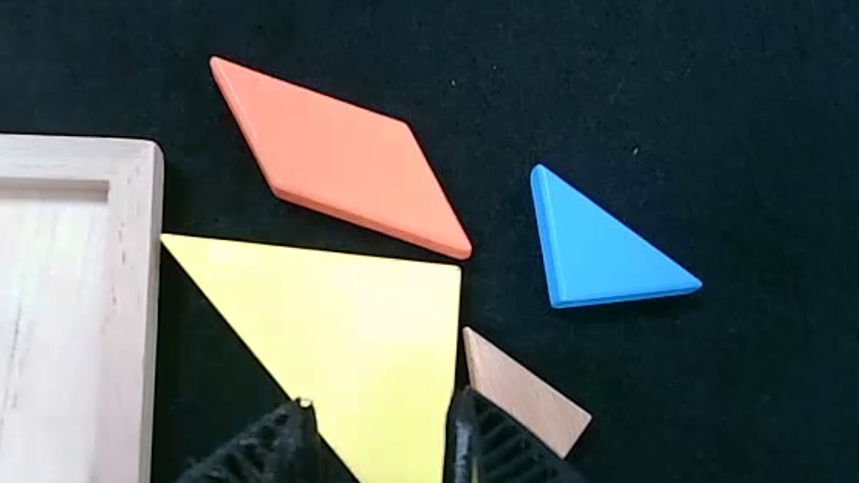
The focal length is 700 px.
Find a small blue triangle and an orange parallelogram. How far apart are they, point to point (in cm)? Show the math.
Small blue triangle: at (598, 253), depth ~ 16.4 cm
Orange parallelogram: at (339, 157), depth ~ 16.7 cm
Gap in the image plane ~ 6.5 cm
Depth gap = 16.7 - 16.4 = 0.3 cm
Distance = sqrt(gap in the image plane**2 + depth gap**2) = sqrt(6.5**2 + 0.3**2) = 6.5 cm
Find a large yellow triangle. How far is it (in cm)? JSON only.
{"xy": [353, 347], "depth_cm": 15.9}
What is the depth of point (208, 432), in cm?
16.1
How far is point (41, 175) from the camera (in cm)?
16.1
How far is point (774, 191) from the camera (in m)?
0.178
